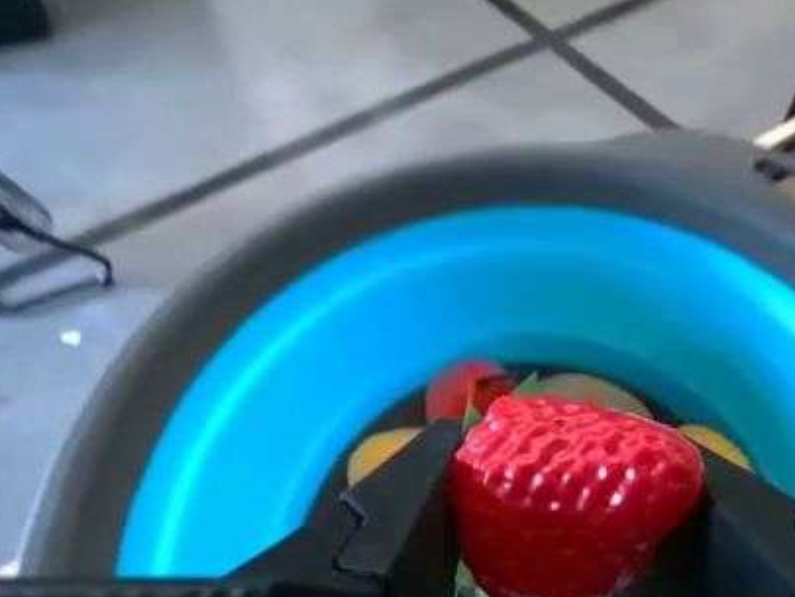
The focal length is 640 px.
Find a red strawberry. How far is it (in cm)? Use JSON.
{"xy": [574, 474], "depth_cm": 8.0}
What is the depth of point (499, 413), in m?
0.09
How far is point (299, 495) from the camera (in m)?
0.18
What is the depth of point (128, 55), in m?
2.11
